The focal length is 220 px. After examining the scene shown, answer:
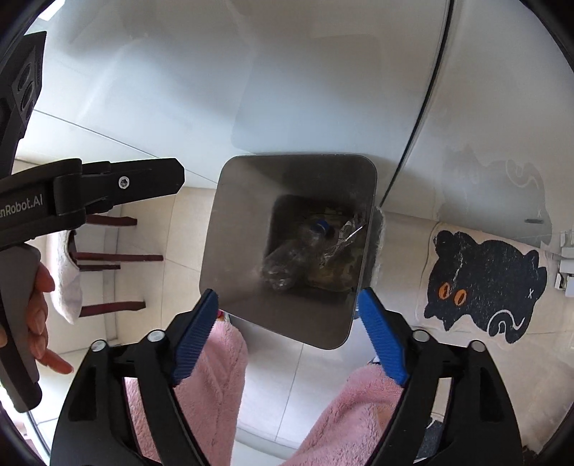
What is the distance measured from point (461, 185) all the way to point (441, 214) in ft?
0.675

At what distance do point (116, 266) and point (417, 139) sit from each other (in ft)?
4.148

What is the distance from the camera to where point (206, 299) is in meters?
0.102

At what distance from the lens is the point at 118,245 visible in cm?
91.3

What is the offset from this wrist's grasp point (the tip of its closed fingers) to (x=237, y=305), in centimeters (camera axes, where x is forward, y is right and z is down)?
(11.8, -5.8, 4.6)

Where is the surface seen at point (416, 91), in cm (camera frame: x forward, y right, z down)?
(9.1, 7.5, -8.3)

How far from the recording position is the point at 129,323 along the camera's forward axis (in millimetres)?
874

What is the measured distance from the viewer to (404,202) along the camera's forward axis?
0.352 meters

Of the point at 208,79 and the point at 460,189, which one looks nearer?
the point at 208,79

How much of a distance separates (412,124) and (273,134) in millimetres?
130

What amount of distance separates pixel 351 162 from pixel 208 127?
5.92 inches

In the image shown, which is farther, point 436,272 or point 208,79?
point 436,272

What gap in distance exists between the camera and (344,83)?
106mm

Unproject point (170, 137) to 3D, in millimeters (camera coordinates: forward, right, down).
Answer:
(233, -148, -126)

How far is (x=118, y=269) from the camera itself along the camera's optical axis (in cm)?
90.1

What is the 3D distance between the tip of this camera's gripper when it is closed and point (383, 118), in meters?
0.139

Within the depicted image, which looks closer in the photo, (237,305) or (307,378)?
(237,305)

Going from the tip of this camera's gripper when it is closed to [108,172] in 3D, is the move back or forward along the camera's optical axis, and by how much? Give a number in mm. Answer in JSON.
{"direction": "back", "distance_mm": 71}

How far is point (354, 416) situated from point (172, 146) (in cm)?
54.4

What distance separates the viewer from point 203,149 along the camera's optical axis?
0.901 feet

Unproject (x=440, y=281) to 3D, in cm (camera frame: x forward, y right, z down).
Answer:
(47.6, 41.2, 12.2)

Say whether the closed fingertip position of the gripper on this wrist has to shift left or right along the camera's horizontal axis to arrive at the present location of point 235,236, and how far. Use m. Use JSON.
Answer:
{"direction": "left", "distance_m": 0.063}

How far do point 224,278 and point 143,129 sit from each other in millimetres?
217

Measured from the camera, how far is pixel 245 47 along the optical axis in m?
0.086

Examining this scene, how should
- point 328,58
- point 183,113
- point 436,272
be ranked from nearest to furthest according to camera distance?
point 328,58 < point 183,113 < point 436,272

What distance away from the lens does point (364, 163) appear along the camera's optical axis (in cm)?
19.9

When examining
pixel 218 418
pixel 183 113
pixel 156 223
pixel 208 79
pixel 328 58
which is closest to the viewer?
pixel 328 58
